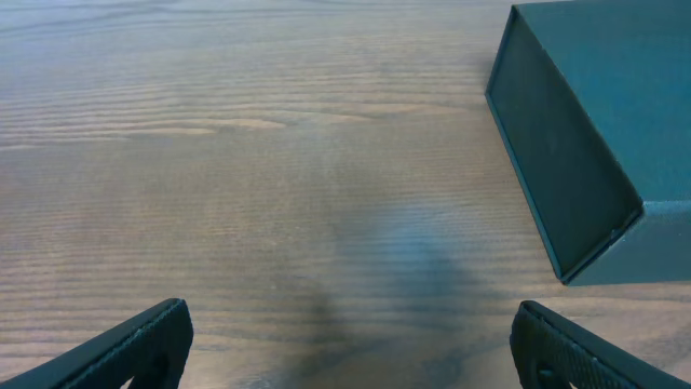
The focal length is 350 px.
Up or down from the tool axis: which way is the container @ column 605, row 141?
Up
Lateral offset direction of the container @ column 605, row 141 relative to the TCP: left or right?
Right
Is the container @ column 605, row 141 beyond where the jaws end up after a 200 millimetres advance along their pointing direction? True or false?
False
